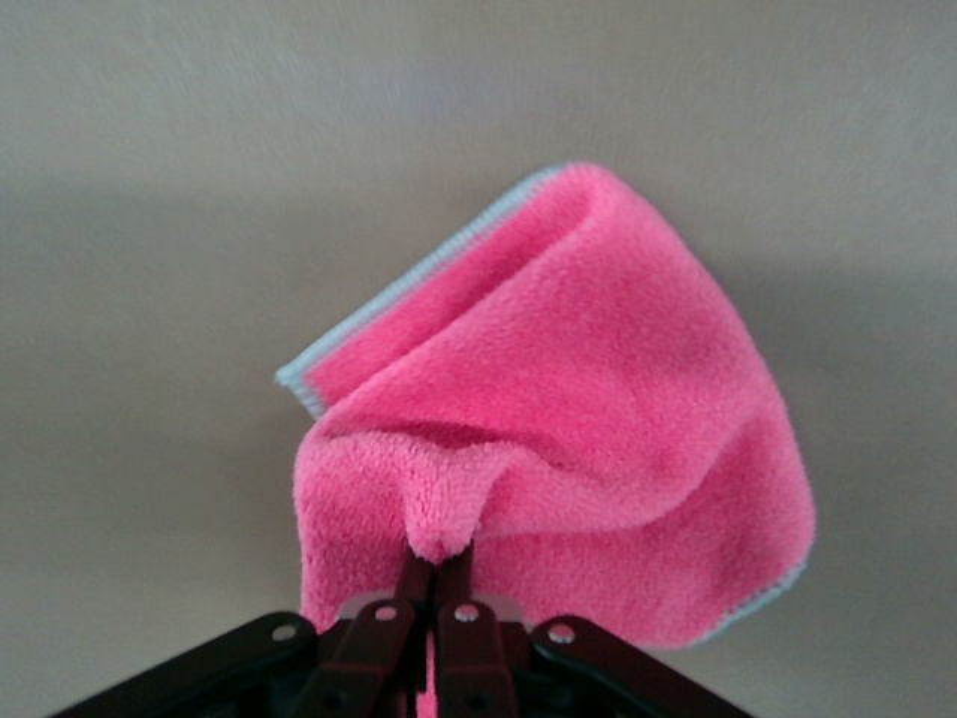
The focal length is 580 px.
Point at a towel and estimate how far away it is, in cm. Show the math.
Pixel: (557, 397)
Endpoints: (303, 440), (776, 389)
Span in the image = sqrt((776 - 303)^2 + (440 - 389)^2) = 476 px
Real span: about 13.1 cm
Depth = focal length * real span / span in the image = 580 * 13.1 / 476 = 16.0 cm
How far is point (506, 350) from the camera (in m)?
0.16
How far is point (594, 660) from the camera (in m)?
0.10
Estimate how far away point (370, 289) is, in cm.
17.5
